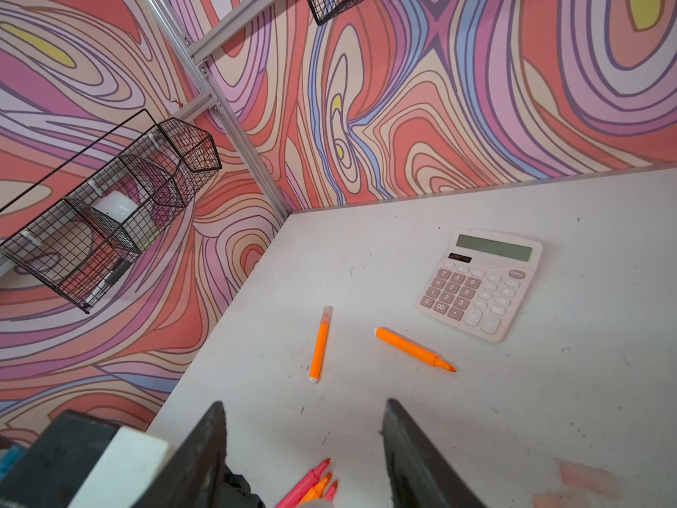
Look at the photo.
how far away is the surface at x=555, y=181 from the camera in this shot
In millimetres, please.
about 552 millimetres
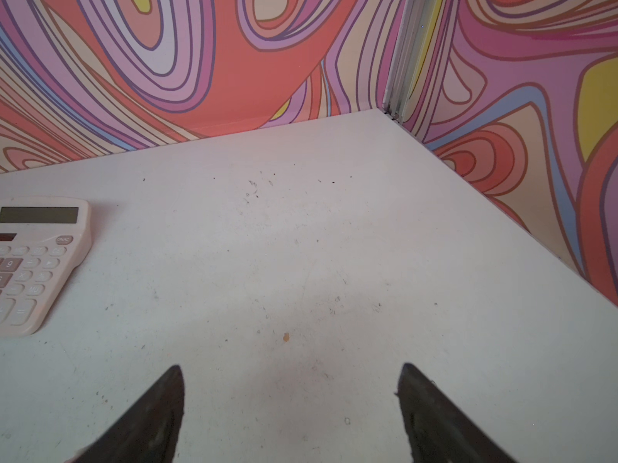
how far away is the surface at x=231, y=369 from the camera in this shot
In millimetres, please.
about 221 millimetres
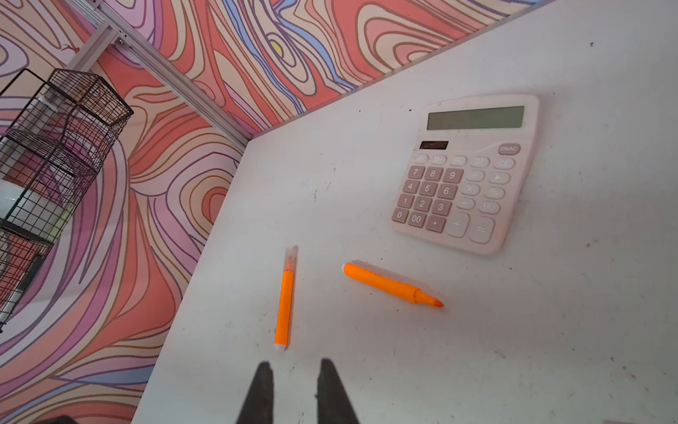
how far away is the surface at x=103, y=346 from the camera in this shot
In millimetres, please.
about 544 millimetres
